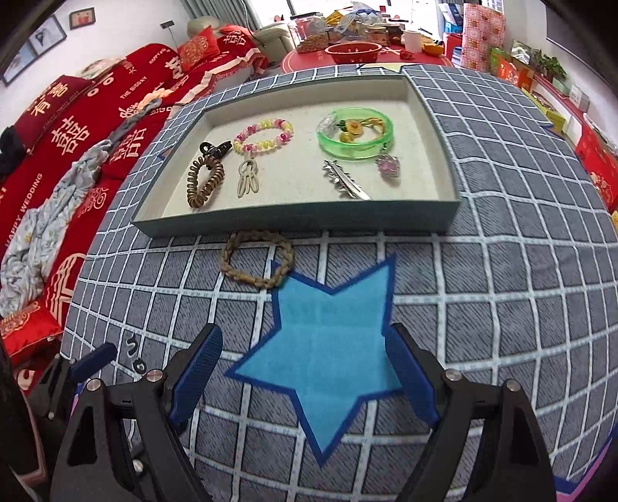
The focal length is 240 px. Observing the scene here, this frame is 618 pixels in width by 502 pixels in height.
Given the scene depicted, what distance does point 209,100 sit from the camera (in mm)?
395

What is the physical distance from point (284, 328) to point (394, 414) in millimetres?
87

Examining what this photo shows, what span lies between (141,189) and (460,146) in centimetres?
42.9

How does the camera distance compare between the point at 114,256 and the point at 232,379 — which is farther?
the point at 114,256

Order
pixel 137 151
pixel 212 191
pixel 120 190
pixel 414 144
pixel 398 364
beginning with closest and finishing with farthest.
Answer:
1. pixel 398 364
2. pixel 414 144
3. pixel 212 191
4. pixel 120 190
5. pixel 137 151

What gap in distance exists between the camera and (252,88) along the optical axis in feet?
1.182

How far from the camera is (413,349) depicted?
0.086 meters

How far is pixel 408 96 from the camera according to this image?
20.8 cm

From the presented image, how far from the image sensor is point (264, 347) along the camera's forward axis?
0.146 m

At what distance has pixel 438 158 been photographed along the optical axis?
15.1 cm

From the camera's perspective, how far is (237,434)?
0.123m

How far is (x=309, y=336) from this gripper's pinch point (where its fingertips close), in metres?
0.015

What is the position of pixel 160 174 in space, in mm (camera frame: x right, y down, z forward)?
(-170, -107, 232)

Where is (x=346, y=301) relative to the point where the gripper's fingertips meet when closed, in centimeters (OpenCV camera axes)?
(2.6, -1.3, 1.6)

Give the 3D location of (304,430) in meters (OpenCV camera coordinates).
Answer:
(0.001, 0.099, 0.116)

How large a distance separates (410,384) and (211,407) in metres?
0.131

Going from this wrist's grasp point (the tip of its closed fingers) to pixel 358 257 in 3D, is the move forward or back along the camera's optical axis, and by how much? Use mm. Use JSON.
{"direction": "forward", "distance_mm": 26}

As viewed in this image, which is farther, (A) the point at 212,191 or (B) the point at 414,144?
(A) the point at 212,191

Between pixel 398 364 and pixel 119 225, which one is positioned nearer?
pixel 398 364

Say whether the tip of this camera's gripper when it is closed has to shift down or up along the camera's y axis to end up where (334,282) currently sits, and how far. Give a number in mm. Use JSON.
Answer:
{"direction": "up", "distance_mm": 24}

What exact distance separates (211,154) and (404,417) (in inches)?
11.38

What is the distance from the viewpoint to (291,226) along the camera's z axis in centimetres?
16.8

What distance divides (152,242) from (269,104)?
0.230 meters

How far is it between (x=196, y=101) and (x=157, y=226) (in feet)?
1.356

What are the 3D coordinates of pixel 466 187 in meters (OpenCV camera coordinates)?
(0.136, -0.063, 0.156)

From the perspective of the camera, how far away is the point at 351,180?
0.570 feet

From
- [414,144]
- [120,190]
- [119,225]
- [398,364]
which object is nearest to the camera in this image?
[398,364]
